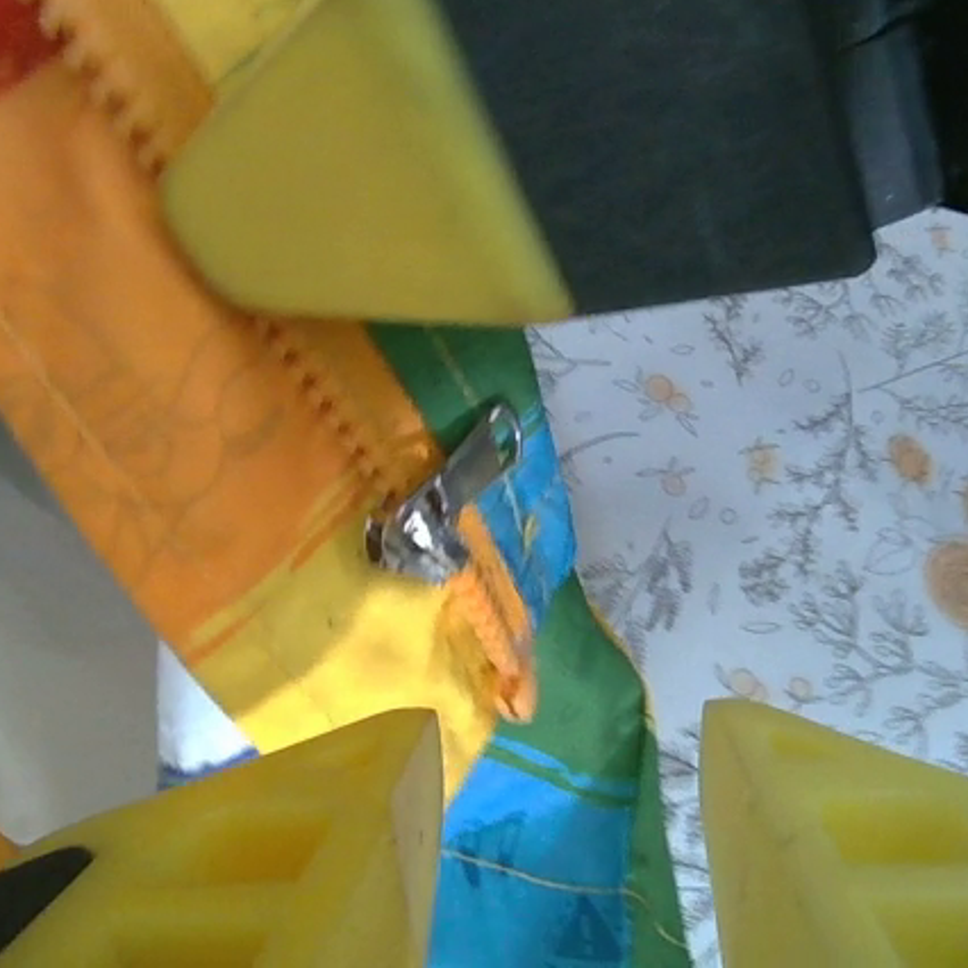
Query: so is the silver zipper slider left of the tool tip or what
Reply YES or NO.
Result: YES
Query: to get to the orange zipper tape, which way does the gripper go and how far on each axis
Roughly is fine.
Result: left: 0.03 metres, then up: 0.03 metres, then forward: 0.02 metres
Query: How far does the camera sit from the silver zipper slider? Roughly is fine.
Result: 0.11 metres
